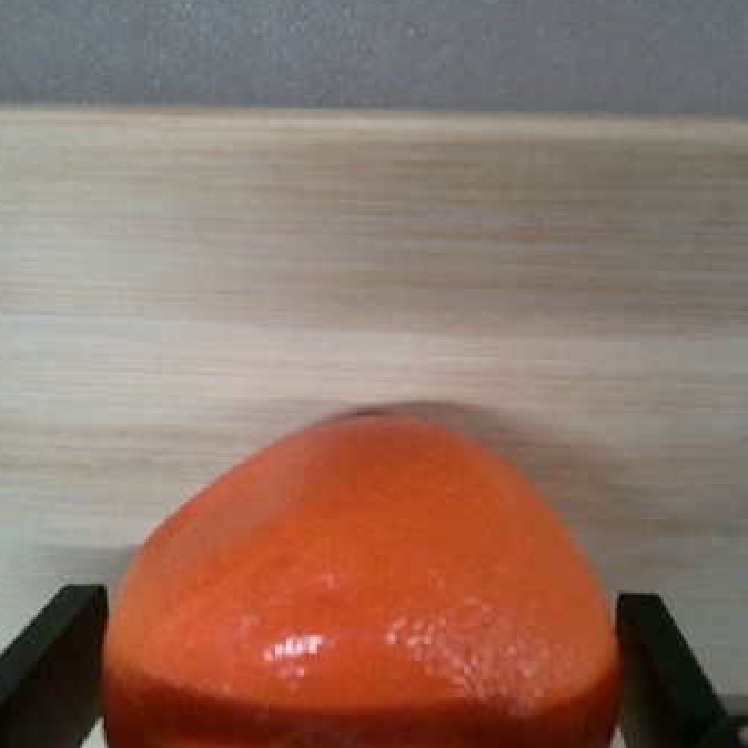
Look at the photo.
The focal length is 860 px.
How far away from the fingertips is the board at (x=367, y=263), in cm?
It measures 7.3 cm.

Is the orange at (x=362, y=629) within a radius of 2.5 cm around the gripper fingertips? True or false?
false

